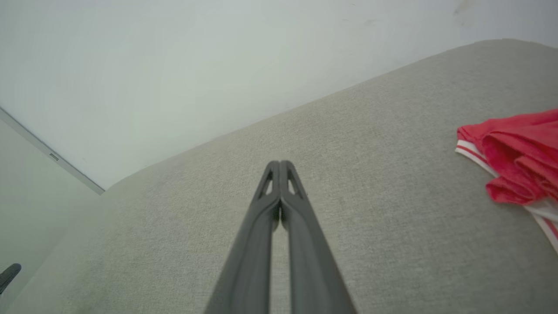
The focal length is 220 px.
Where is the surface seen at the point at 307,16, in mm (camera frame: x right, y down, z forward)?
(72, -332, 508)

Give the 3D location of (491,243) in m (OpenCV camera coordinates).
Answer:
(0.157, 0.066, 0.149)

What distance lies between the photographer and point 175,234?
0.302 m

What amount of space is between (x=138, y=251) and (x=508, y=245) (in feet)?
1.370

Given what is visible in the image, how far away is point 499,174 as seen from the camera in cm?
16.1

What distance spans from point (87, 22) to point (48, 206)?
2.440 feet

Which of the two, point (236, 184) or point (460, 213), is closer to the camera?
point (460, 213)

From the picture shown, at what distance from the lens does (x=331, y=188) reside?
24.2 cm

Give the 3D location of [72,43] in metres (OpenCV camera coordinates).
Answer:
(-0.601, -0.323, 0.590)

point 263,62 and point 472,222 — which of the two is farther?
point 263,62

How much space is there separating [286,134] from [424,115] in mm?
208

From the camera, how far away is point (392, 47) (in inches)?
20.85

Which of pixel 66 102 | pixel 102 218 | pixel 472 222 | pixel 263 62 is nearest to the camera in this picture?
pixel 472 222

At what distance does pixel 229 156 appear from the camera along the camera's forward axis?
1.351 ft

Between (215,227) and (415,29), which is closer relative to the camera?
(215,227)

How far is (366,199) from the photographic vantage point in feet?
0.703

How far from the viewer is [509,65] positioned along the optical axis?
277 mm

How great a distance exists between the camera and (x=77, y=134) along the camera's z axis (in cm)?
79.9

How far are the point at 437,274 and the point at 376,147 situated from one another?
0.482 ft

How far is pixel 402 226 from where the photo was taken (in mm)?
183

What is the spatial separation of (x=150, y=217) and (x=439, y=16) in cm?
74.9

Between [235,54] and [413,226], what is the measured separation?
0.563 m

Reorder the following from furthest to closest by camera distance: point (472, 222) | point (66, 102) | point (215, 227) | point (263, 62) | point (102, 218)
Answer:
point (66, 102) → point (263, 62) → point (102, 218) → point (215, 227) → point (472, 222)
